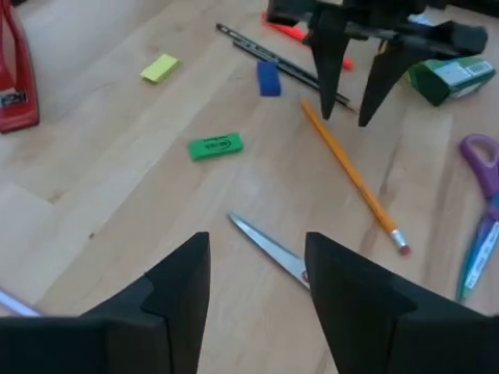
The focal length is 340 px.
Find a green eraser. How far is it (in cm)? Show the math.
Pixel: (222, 144)
Endpoints: (190, 151), (240, 140)
Size in pixels = sqrt((240 - 190)**2 + (151 - 140)**2) = 51 px
Real size ~ 4.8 cm
Distance from the camera = focal length * real size / size in pixels = 340 * 4.8 / 51 = 32.0 cm
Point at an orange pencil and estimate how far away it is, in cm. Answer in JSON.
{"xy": [387, 222], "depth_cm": 27.5}
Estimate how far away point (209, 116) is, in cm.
33.8
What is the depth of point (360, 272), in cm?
7.6
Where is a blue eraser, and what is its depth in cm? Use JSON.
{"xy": [266, 69], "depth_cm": 37.5}
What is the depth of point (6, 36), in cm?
31.8
